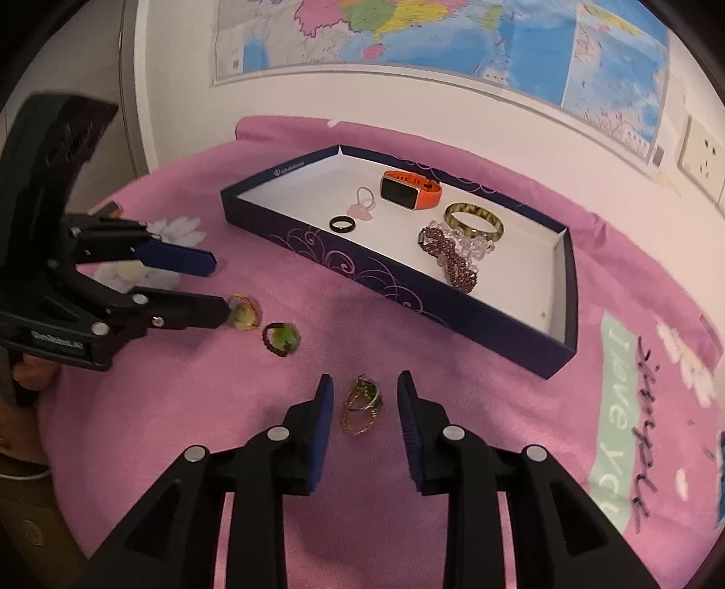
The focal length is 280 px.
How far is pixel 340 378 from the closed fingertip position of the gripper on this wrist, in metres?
0.02

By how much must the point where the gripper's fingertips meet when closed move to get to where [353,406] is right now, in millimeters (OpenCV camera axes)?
(-6, 9, 1)

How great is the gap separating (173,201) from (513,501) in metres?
0.40

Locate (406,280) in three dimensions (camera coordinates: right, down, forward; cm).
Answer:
(2.5, -2.0, 16.0)

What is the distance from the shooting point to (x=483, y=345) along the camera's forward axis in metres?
0.16

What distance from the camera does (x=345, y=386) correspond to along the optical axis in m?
0.14

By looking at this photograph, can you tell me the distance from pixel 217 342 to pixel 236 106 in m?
0.67

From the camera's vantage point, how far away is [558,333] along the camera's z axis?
0.16 meters

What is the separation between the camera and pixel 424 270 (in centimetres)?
20.0

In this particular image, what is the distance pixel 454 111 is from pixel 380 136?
121mm

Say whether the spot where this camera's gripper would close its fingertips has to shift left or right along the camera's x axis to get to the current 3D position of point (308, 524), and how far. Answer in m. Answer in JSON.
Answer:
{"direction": "left", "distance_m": 0.024}

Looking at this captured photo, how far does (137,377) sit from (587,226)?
468mm

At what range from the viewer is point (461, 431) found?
0.248ft

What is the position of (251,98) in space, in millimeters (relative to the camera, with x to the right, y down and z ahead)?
(-254, -489, 451)

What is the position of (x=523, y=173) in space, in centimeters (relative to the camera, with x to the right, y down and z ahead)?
(21.2, -18.7, 29.1)

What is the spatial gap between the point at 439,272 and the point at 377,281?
0.181 feet

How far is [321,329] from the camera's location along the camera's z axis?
160 mm

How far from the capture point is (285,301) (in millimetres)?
172

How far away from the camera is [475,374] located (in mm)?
146

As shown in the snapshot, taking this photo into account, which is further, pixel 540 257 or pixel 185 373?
pixel 540 257

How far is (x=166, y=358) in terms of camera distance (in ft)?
0.44

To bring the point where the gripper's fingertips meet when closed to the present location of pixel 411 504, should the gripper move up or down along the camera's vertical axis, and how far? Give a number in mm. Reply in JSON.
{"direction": "down", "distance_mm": 47}

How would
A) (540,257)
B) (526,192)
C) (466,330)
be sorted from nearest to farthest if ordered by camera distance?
1. (466,330)
2. (540,257)
3. (526,192)

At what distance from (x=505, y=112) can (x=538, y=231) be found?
17.1 centimetres

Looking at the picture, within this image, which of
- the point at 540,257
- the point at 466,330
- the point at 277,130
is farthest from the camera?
the point at 277,130

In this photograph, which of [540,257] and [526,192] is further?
[526,192]
